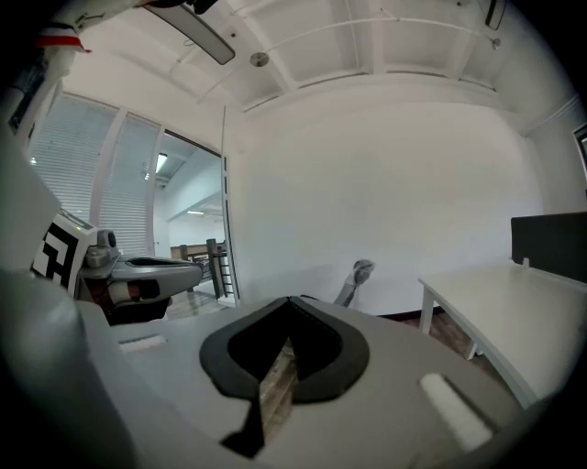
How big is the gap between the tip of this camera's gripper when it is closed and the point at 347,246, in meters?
1.299

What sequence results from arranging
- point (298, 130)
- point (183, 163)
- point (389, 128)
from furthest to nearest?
point (183, 163)
point (298, 130)
point (389, 128)

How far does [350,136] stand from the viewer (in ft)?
4.233

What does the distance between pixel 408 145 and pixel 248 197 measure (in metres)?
1.965

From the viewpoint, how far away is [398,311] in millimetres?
1049

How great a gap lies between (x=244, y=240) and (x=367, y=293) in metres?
1.547

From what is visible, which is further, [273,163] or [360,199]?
[273,163]

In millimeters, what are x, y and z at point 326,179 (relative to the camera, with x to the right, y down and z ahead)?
(353, -521, 1382)

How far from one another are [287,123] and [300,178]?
0.901 metres

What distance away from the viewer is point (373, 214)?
1.194m

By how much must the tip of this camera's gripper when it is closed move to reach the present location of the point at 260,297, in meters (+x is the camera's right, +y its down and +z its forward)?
(-0.394, 0.826, 1.534)

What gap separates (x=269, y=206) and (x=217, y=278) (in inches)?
67.85

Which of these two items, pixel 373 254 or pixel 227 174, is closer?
pixel 373 254

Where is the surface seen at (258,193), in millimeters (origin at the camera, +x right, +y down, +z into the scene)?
(-432, -444, 1699)

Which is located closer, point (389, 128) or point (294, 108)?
point (389, 128)

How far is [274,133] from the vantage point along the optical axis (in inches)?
66.12

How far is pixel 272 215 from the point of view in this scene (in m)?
1.609

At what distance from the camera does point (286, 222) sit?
153.9cm

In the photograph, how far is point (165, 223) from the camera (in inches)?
133.51

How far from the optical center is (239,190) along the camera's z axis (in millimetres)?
1788

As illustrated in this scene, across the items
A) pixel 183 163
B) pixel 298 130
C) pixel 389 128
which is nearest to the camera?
pixel 389 128

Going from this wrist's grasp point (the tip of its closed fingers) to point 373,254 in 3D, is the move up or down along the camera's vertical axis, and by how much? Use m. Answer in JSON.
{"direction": "down", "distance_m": 0.188}

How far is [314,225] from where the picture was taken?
4.650ft

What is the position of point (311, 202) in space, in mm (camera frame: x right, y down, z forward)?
(201, -273, 1437)

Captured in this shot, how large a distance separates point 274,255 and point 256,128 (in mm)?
1895

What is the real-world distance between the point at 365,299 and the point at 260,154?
2.134 metres

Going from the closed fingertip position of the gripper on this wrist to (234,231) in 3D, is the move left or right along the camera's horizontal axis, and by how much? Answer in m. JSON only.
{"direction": "left", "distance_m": 0.697}
